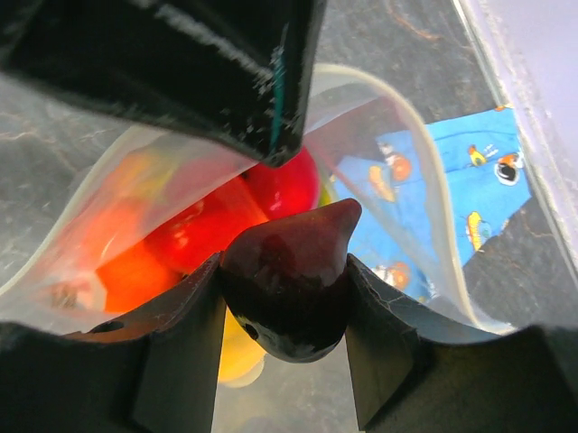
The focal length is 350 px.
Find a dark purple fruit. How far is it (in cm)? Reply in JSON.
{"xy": [285, 288], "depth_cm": 11.3}
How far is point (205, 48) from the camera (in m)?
0.071
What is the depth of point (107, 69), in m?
0.064
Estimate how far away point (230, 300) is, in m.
0.124
